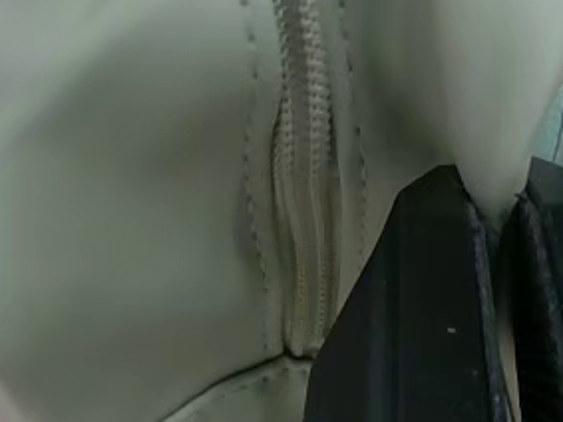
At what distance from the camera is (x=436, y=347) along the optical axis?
0.06 m

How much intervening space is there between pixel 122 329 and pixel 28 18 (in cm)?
4.3

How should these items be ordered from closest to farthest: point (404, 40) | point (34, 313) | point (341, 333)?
point (341, 333) → point (404, 40) → point (34, 313)

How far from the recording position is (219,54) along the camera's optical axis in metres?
0.10

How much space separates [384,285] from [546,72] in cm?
3.0

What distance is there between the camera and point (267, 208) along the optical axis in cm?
10.2

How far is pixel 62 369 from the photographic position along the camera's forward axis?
113mm

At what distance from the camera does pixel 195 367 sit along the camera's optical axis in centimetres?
11.4

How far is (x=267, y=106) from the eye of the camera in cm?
9.5

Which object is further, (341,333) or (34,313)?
(34,313)

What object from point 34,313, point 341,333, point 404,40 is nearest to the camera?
point 341,333

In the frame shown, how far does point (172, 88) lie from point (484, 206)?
1.61 inches

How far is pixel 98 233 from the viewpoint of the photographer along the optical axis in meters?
0.10

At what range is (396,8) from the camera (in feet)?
0.29

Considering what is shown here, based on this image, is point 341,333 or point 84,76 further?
point 84,76

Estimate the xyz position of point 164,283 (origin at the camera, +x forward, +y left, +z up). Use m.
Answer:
(0.108, 0.015, -0.009)

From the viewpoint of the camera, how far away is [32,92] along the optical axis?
0.336ft

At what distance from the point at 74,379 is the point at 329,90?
54mm

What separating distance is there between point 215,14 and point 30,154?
0.03 metres

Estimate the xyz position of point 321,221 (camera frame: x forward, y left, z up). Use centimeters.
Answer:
(10.1, -0.5, -0.1)

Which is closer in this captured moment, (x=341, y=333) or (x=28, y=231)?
(x=341, y=333)

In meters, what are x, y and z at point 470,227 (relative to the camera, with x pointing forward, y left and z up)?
(0.073, -0.018, -0.002)

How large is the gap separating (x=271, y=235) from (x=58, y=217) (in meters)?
0.03
